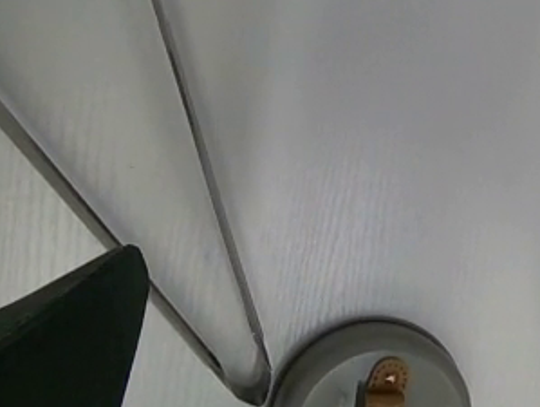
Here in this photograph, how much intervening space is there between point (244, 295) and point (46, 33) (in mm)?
156

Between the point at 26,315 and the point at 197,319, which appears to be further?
the point at 197,319

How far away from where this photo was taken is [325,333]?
0.370 meters

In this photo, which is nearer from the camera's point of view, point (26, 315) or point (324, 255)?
point (26, 315)

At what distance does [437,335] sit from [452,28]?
165 millimetres

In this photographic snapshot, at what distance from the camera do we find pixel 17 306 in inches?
4.54

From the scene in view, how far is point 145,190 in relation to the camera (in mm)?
351

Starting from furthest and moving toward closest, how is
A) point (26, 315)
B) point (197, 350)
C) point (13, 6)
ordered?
1. point (197, 350)
2. point (13, 6)
3. point (26, 315)

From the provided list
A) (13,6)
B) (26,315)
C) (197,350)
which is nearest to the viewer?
(26,315)

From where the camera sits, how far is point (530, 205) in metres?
0.375

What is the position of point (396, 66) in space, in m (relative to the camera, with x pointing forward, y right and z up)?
(0.357, 0.065, 0.071)

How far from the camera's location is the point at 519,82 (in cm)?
36.5

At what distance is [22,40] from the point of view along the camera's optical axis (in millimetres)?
336

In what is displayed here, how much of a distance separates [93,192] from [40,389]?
0.249m

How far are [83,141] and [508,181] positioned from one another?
0.219m

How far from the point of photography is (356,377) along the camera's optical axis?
351 mm

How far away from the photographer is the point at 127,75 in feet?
1.126

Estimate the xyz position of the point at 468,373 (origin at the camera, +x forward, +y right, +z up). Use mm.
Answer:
(383, 110, -94)

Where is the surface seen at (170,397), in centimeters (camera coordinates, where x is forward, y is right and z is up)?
(36.6, -4.9, -9.7)

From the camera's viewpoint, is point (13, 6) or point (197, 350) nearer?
point (13, 6)

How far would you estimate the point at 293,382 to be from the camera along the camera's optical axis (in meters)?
0.357

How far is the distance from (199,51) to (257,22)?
3.2 cm

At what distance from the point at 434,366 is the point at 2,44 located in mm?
259
